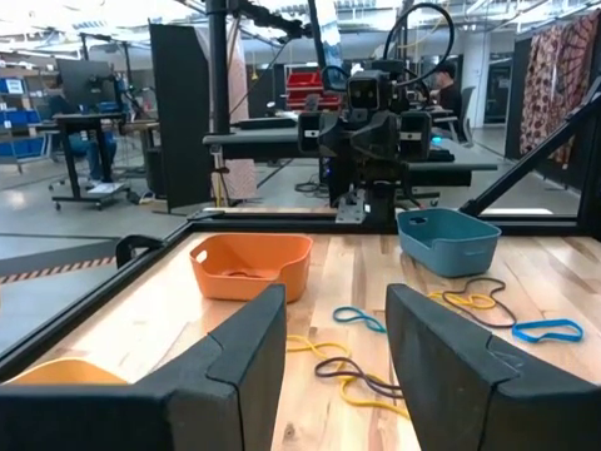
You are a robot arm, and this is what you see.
Measured from the camera, the closer of point (195, 123) and point (306, 147) is point (306, 147).
Between point (16, 98) and point (227, 371), the one closer to the camera is point (227, 371).
The camera is separated from point (119, 194) by 188.3 inches.
Point (261, 253) appears at a camera distance of 23.3 inches.
Along the camera's viewing axis, point (599, 108) is 25.2 inches out.
The estimated distance from point (306, 147) to point (599, 108) is 18.6 inches.
